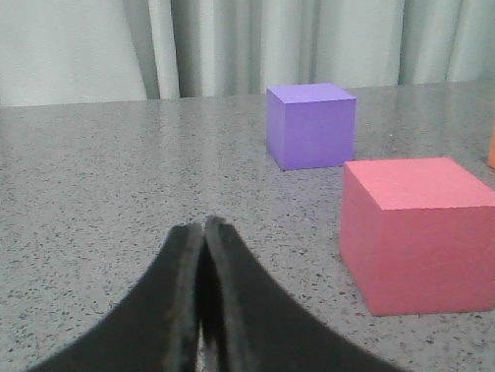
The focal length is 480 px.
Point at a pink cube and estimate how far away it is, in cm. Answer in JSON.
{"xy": [423, 229], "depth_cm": 22.3}
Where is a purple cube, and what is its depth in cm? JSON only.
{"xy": [310, 122], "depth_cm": 39.9}
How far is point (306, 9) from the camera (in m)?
0.662
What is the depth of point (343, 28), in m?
0.662
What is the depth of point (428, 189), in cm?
23.6
